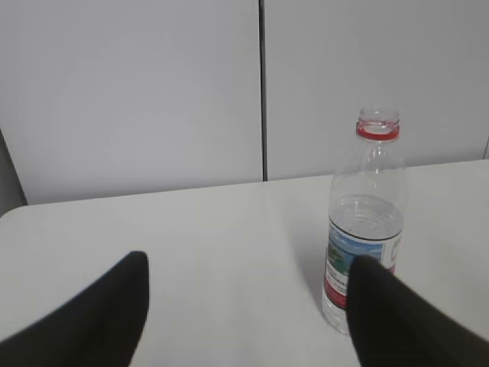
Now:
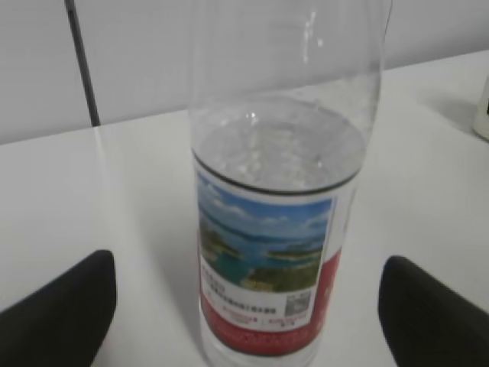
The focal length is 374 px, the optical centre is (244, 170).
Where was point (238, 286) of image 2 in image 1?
[342, 274]
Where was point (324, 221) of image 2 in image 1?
[379, 252]
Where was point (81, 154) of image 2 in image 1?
[258, 198]
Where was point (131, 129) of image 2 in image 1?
[286, 185]
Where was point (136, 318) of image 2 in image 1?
[289, 290]
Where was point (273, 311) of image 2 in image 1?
hidden
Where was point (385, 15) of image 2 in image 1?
out of view
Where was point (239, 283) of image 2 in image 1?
[342, 272]
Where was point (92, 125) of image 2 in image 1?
[263, 180]
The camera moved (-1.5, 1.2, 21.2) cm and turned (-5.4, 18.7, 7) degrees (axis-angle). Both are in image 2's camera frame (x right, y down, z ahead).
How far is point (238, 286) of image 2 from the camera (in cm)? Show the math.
Same point in image 1: (342, 274)
Lens distortion: small
Without the rotation = (342, 274) rotated by (5.4, -18.7, -7) degrees = (226, 229)
Disparity in y = 229 - 286 = -57 px
Pixels from centre = 229 - 170 = 59 px
Depth = (focal length · move down - pixels from centre · move ahead) / disparity = (374 · 1.2 - 59 · 21.2) / (-57) = (448.8 - 1250.8) / (-57) = -802 / (-57) = 14.1 cm
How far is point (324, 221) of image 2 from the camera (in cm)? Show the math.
Same point in image 1: (379, 252)
Lens distortion: small
Without the rotation = (379, 252) rotated by (5.4, -18.7, -7) degrees = (257, 203)
Disparity in x = 257 - 324 = -67 px
Pixels from centre = 257 - 244 = 13 px
Depth = (focal length · move right - pixels from centre · move ahead) / disparity = (374 · (-1.5) - 13 · 21.2) / (-67) = (-561 - 275.6) / (-67) = -836.6 / (-67) = 12.5 cm
